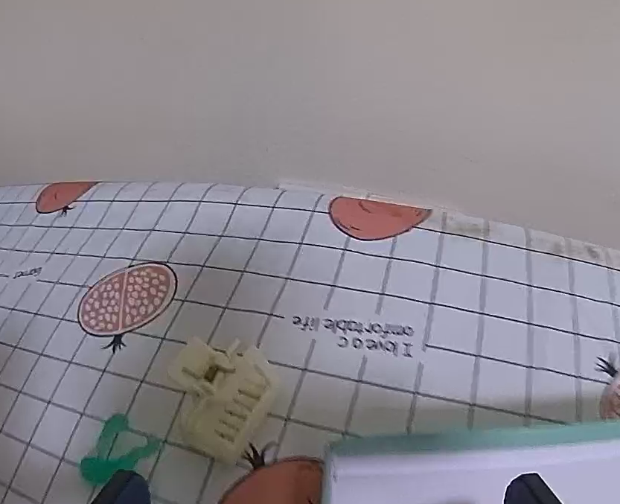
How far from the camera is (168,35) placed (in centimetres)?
33.1

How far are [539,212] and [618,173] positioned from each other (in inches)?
2.93

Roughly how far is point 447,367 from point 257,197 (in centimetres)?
18.3

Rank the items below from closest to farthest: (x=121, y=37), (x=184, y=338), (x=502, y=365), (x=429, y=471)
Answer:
(x=429, y=471) < (x=502, y=365) < (x=184, y=338) < (x=121, y=37)

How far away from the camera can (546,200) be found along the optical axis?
323 mm

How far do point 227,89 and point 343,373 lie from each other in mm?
244

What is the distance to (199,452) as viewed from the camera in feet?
0.660

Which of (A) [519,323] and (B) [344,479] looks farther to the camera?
(A) [519,323]

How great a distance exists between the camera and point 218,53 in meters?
0.331

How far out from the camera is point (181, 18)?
1.044 feet

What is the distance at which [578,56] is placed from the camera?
0.801ft

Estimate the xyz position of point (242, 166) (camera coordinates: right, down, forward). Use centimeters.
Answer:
(-5.8, -7.5, 39.2)

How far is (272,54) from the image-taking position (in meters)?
0.319

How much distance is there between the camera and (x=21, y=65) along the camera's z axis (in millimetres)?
388

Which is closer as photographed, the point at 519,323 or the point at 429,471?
the point at 429,471

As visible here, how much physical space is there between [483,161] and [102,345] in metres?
0.292

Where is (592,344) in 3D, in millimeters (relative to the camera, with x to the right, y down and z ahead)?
(158, 45, 218)

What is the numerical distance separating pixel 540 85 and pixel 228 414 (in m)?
0.279

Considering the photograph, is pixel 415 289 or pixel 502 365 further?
pixel 415 289

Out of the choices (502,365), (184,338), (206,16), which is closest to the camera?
(502,365)

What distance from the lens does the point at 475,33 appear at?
0.263 meters

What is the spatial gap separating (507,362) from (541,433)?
5.9 cm

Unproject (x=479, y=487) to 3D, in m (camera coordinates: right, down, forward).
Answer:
(0.074, 0.099, 0.168)
